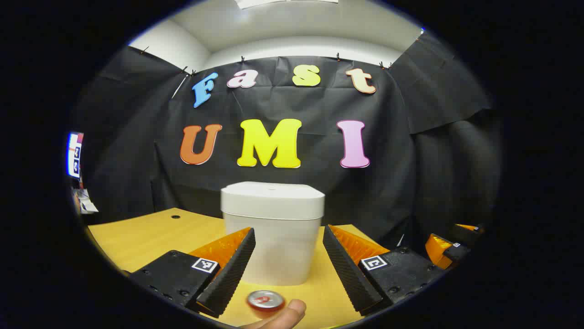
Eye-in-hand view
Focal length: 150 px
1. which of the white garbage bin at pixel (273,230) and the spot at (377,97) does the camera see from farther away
the spot at (377,97)
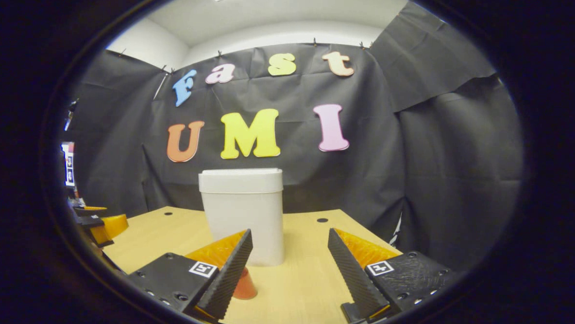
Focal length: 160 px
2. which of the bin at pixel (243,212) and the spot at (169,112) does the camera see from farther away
the spot at (169,112)
